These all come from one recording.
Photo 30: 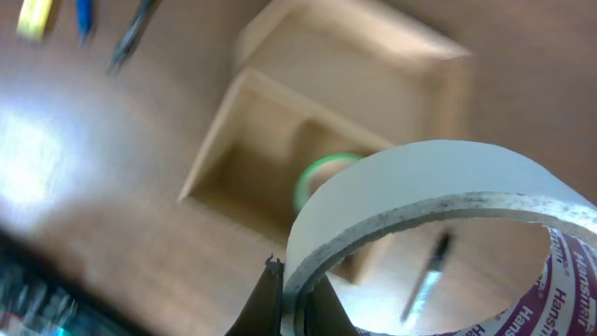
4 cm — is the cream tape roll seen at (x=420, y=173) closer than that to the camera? nope
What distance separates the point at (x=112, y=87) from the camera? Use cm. ~38.2 cm
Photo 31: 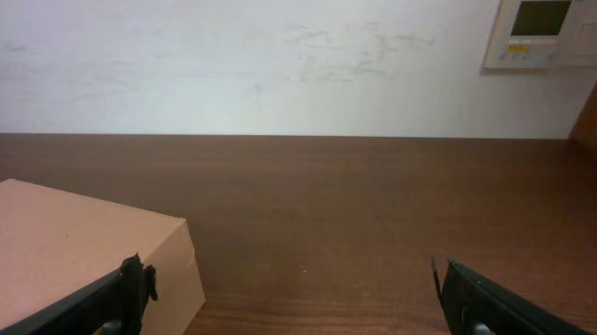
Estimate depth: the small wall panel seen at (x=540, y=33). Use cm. ~51.0 cm
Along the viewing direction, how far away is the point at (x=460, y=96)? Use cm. ~58.2 cm
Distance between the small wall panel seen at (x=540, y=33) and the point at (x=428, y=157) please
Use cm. ~27.7 cm
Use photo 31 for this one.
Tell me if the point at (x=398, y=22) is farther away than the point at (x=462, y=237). yep
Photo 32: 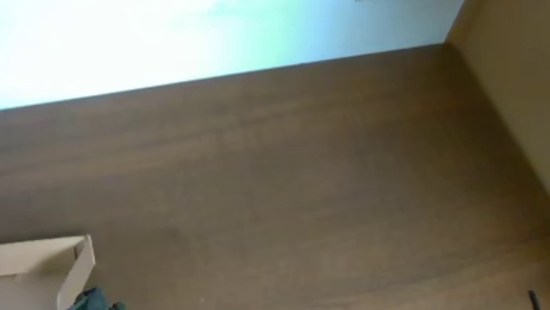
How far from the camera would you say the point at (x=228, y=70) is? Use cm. ~78.5 cm
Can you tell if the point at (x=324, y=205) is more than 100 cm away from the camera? nope
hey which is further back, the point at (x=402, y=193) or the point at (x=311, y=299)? the point at (x=402, y=193)
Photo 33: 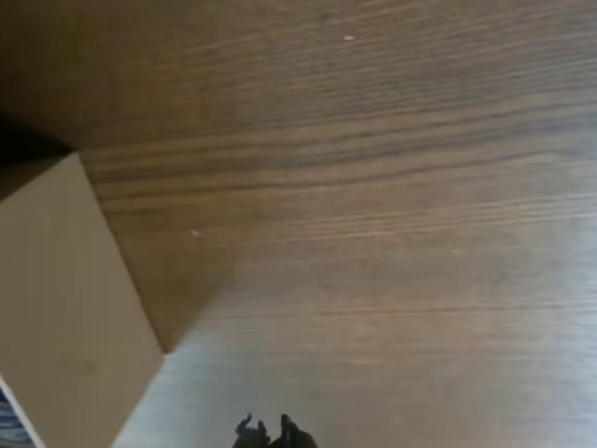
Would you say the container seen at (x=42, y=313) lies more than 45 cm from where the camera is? nope
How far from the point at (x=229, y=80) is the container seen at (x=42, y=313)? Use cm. ~13.2 cm
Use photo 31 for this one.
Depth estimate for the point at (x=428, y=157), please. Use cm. ~54.1 cm
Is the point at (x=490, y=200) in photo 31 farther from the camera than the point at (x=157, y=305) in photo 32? nope
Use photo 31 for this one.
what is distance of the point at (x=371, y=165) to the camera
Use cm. ~51.5 cm
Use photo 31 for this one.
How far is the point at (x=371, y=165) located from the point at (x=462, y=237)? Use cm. ~19.2 cm
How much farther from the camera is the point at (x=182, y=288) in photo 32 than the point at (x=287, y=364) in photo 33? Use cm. 26.7 cm
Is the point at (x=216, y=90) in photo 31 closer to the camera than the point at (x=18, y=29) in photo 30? nope
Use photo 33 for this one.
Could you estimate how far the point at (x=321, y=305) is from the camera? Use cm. ~30.0 cm
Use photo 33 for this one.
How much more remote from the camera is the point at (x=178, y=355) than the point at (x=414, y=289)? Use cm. ~5.9 cm
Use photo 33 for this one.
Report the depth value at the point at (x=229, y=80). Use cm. ~25.4 cm
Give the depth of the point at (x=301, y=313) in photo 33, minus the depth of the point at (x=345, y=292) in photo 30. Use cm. -9.1 cm
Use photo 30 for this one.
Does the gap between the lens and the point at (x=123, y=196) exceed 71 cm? nope
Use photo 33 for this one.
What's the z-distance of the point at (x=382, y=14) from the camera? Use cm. ~22.8 cm
